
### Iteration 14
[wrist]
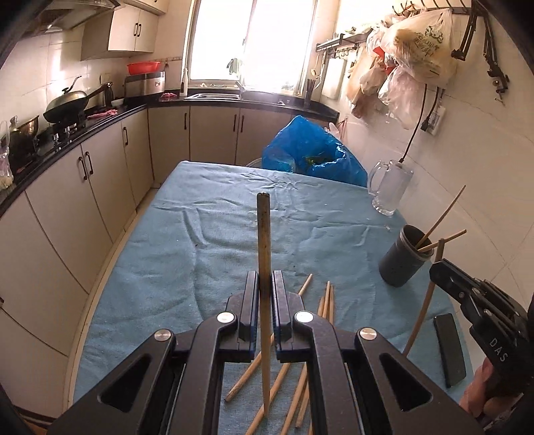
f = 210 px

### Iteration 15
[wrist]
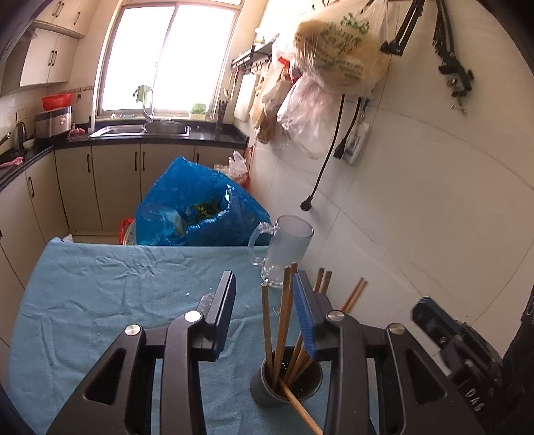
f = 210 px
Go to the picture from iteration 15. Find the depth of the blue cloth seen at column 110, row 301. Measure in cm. 29.1 cm.
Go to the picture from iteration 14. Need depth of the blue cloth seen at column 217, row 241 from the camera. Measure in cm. 35.7 cm.
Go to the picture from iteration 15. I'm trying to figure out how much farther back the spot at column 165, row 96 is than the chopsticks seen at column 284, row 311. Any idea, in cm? 116.6 cm.
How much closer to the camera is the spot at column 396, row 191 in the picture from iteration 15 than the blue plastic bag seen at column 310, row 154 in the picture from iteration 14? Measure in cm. 47.2 cm.
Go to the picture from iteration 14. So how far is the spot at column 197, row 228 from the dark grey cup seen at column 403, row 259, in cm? 38.4 cm.
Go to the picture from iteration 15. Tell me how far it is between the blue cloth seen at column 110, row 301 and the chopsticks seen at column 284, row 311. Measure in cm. 33.0 cm.
